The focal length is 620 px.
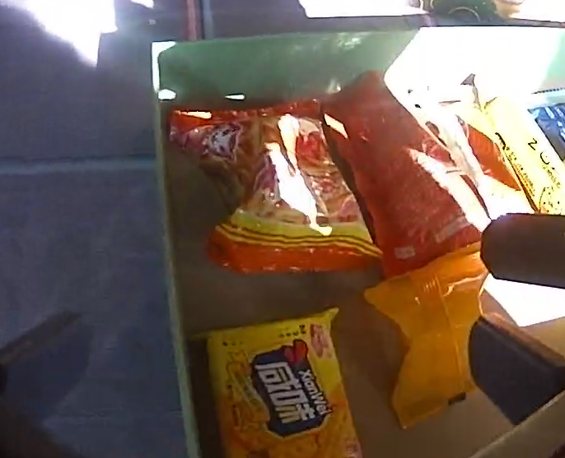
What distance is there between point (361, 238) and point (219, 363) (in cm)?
8.2

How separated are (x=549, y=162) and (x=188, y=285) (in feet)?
0.659

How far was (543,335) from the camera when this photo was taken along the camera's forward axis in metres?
0.279

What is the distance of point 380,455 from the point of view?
0.800 ft

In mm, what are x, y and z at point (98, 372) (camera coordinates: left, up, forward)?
(80, -64, 255)

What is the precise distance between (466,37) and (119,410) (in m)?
0.265

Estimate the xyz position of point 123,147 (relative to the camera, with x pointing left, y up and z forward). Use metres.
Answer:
(0.087, 0.043, 0.323)

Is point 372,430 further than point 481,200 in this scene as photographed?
No

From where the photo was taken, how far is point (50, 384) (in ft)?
0.374

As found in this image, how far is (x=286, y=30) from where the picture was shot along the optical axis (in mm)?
391

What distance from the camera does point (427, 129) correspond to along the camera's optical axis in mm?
315

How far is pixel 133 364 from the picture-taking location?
0.259 meters

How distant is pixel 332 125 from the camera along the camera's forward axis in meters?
0.333

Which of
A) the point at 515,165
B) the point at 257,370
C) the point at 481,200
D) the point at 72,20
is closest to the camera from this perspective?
the point at 257,370

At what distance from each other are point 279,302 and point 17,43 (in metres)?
0.249

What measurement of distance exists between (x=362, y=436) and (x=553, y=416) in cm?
18.1

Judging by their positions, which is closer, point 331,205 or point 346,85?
point 331,205

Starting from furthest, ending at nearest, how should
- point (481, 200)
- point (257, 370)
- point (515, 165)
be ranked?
point (515, 165)
point (481, 200)
point (257, 370)

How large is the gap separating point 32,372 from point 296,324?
0.155m

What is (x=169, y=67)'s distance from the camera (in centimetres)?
29.6

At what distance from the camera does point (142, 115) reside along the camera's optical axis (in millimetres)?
338

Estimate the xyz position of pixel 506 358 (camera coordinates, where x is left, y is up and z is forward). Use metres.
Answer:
(-0.045, -0.027, 0.116)
